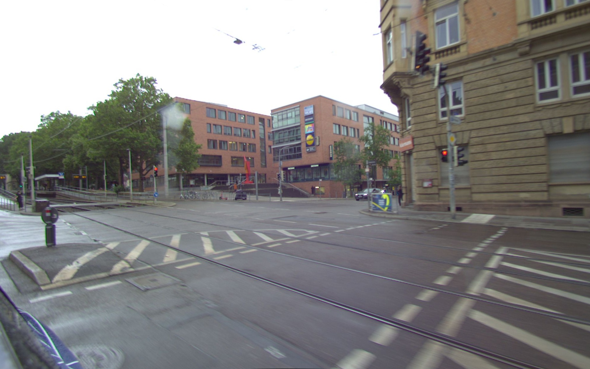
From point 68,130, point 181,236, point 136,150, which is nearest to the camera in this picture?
point 181,236

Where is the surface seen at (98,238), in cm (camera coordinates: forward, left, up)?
(1095, 686, -191)

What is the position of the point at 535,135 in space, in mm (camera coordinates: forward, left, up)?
(13443, -10754, 2033)

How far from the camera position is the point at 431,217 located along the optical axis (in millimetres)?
14272

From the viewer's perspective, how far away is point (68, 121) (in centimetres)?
7014

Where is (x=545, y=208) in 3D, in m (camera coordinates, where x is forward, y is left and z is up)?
(13.23, -11.00, -1.04)

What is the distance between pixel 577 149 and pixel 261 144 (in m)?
66.1

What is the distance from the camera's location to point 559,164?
13182mm

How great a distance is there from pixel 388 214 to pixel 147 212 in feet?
57.0

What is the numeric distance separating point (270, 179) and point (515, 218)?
6547 centimetres

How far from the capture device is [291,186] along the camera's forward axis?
59.3 metres

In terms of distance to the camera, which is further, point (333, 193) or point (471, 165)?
point (333, 193)

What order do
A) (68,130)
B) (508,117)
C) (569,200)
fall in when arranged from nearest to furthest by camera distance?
(569,200), (508,117), (68,130)

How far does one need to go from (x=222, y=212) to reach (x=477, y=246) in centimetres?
1587

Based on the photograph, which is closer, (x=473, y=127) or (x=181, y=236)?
(x=181, y=236)

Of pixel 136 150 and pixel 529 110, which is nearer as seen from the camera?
pixel 529 110

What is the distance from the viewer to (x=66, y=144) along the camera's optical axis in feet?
225

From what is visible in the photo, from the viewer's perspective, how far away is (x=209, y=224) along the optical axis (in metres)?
14.0

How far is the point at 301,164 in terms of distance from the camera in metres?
55.0

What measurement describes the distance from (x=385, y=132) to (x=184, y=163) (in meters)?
34.4

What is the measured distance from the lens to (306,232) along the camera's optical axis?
10780 millimetres

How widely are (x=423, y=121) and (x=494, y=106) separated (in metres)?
3.21

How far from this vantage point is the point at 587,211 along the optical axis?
12.4 meters
